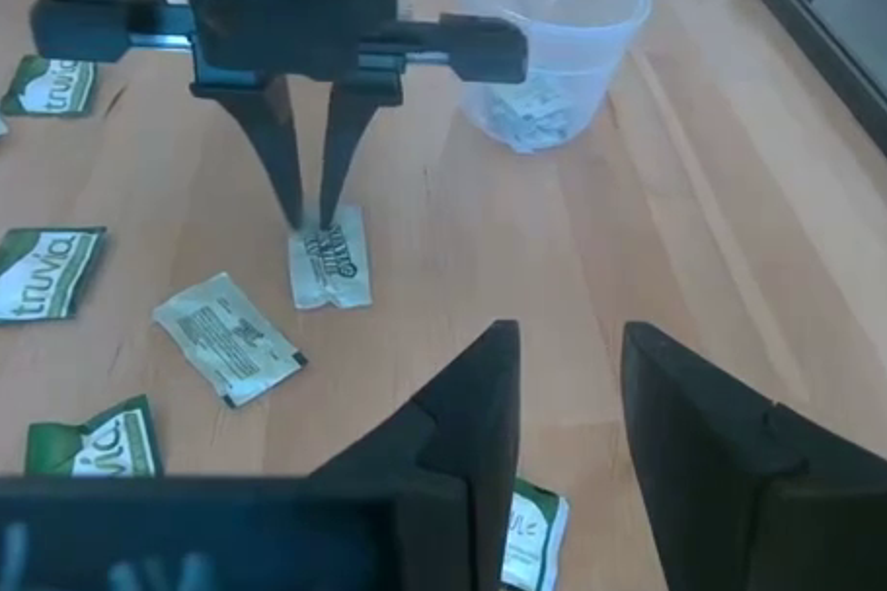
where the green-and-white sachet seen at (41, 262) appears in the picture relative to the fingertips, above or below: above
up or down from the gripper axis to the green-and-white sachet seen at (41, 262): down
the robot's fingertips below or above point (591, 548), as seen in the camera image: above
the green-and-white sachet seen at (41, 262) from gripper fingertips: 25.5 cm
